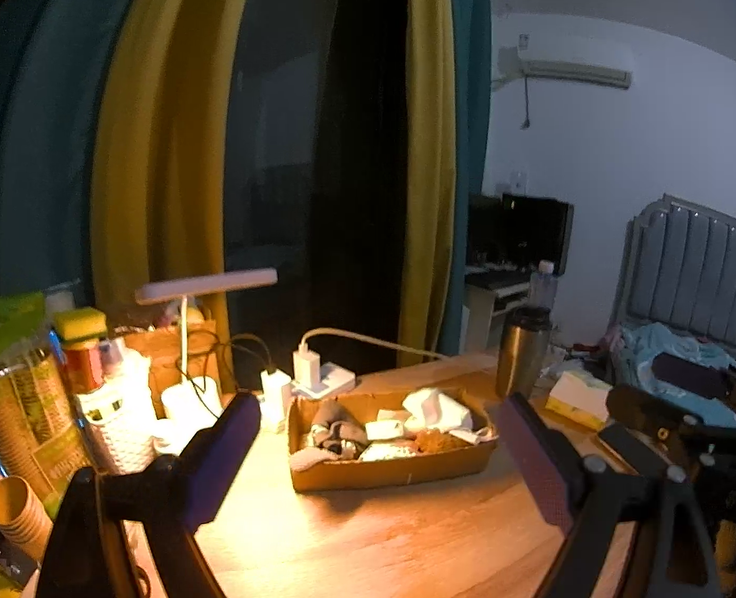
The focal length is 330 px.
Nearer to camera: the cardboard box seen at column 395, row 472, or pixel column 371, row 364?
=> the cardboard box seen at column 395, row 472
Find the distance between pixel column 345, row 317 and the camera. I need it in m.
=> about 1.20 m
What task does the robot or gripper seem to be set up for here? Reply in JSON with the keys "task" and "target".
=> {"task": "picking up or sorting items", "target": "the assorted things in the open box"}
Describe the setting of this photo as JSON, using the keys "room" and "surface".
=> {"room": "bedroom", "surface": "wooden desk or table"}
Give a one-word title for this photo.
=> Lamplight
